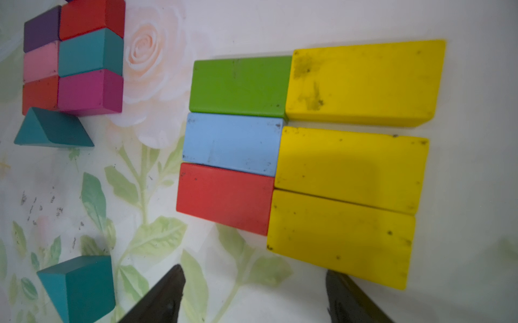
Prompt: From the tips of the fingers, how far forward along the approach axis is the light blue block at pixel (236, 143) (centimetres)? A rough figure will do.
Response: 4 centimetres

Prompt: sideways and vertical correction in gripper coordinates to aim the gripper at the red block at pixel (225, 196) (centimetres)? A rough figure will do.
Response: Left: 2 centimetres, then up: 3 centimetres

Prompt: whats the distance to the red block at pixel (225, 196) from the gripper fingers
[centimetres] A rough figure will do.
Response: 4 centimetres

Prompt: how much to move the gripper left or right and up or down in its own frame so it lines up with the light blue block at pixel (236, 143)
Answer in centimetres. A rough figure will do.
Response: Left: 1 centimetre; up: 5 centimetres

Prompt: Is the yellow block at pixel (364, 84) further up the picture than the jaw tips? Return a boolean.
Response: True

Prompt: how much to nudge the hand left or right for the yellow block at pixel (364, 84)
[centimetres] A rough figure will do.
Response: Right: 5 centimetres

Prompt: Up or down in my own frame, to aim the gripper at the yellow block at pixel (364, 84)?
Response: Up

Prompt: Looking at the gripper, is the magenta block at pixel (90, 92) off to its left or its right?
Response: Left

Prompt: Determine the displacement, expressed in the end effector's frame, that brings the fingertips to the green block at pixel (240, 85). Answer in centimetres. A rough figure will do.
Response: Left: 1 centimetre, then up: 8 centimetres, then forward: 5 centimetres

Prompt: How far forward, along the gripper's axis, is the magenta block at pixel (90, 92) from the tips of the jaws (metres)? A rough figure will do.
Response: 0.10 metres

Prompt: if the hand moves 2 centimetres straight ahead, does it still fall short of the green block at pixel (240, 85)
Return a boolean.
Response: True

